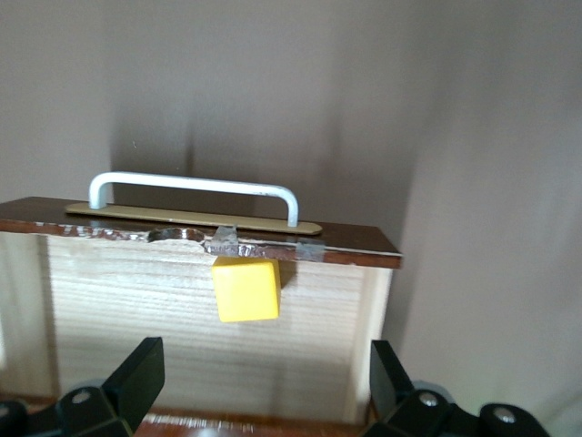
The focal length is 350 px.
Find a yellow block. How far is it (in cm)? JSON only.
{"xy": [247, 284], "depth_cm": 26.9}
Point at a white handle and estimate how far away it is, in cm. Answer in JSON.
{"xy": [102, 179], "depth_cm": 27.3}
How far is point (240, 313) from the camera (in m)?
0.277
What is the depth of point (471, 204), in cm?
41.9
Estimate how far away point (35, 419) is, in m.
0.103
